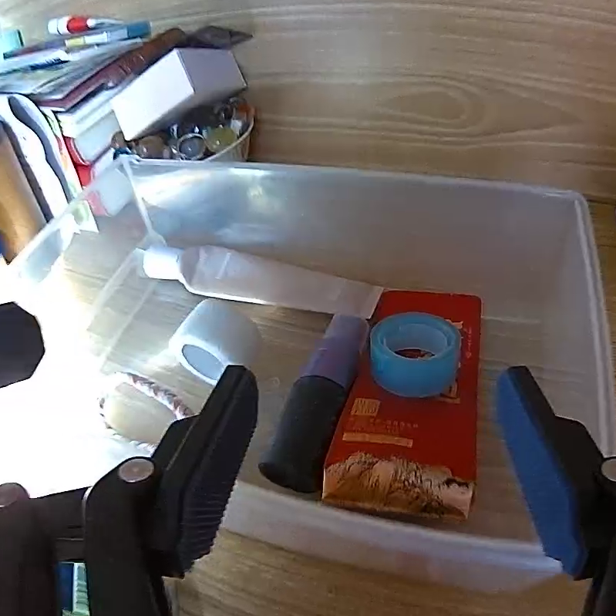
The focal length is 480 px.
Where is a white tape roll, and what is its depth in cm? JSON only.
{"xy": [212, 341], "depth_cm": 19.6}
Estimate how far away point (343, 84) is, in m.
0.324
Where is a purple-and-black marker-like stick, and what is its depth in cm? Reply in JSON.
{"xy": [316, 402], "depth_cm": 18.4}
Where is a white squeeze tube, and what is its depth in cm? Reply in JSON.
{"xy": [259, 279], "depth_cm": 25.8}
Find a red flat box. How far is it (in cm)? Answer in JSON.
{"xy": [414, 417], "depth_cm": 17.9}
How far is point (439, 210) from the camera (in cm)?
22.4
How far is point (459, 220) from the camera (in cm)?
22.5
